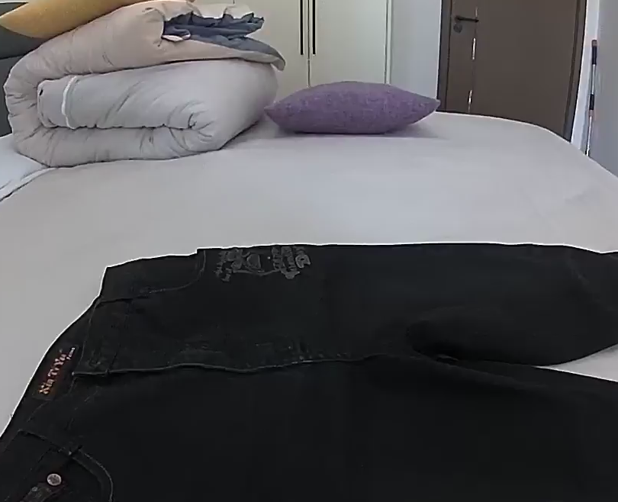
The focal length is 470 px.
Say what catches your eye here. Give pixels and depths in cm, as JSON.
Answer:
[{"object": "black pants", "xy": [370, 489], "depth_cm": 23.6}, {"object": "purple cushion", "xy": [351, 107], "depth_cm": 119.0}, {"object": "puffy folded beige duvet", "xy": [133, 92], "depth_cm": 104.7}, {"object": "small metal button", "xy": [53, 479], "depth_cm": 24.4}, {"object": "brown label", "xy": [55, 374], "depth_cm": 34.4}, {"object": "bed", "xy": [408, 184], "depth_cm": 82.2}]

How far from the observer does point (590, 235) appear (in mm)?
655

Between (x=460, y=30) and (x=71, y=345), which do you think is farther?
(x=460, y=30)

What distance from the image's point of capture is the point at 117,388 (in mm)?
321

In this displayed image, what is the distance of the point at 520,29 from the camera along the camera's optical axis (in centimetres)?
260.0

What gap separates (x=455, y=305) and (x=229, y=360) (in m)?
0.201

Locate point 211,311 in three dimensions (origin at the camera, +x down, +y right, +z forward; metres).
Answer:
(0.052, -0.086, 0.411)

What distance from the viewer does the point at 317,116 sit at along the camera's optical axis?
3.934 ft

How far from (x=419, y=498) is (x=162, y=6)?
1142mm

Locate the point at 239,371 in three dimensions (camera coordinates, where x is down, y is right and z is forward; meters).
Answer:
(0.086, -0.051, 0.334)

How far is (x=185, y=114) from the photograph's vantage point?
1.044 metres

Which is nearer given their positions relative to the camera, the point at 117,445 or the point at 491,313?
the point at 117,445

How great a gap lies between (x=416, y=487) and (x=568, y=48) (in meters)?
3.235

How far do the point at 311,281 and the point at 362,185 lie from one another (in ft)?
1.290

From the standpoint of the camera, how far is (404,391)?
305 millimetres

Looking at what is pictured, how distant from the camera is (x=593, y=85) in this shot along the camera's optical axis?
2.555 metres

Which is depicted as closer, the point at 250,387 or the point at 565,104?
the point at 250,387

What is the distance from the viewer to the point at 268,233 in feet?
2.108
